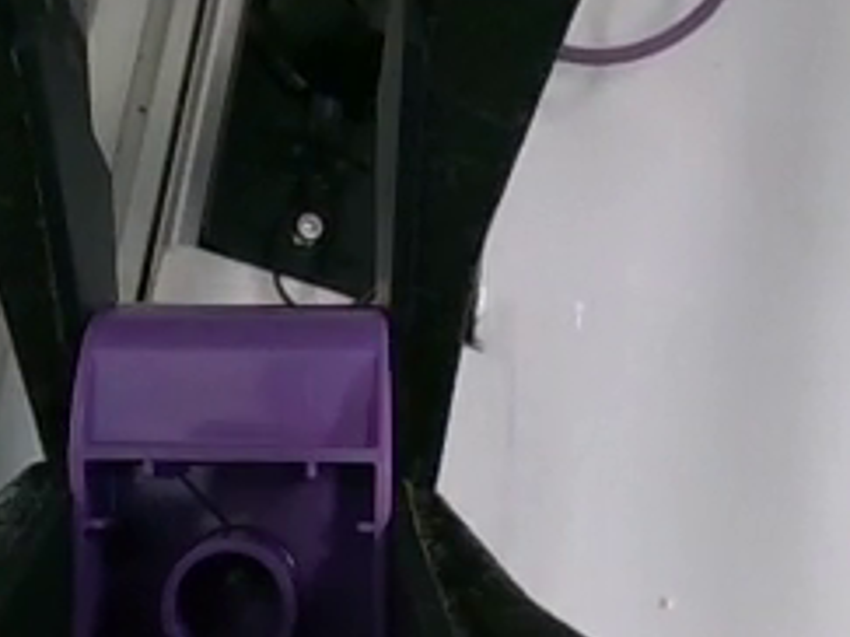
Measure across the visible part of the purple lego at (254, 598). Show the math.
Physical size ≈ 2.3 cm
Opposite edges: (78, 598), (383, 598)
Size in pixels = 383 − 78 = 305 px
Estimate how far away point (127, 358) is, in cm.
14.4
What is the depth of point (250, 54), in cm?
51.8
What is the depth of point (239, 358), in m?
0.143
